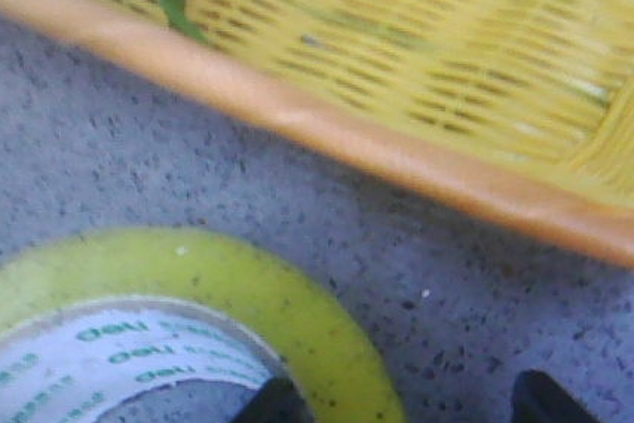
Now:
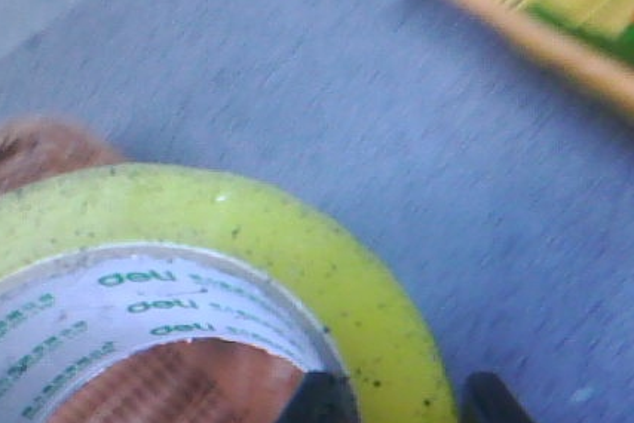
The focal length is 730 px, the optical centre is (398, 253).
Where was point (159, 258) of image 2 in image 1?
moved
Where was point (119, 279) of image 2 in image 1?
moved
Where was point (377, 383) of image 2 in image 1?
moved
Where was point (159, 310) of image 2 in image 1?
moved
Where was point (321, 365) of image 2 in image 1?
moved
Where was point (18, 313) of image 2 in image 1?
moved
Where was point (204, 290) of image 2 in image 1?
moved
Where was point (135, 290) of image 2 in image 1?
moved
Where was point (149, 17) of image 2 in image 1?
out of view
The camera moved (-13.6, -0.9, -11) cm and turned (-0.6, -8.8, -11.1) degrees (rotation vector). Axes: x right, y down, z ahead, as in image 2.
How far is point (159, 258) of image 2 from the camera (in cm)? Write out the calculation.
In image 1: it moved, so can't triangulate
Estimated depth ≈ 12.5 cm
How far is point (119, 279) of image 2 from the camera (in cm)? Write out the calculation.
In image 1: it moved, so can't triangulate
Estimated depth ≈ 13.1 cm
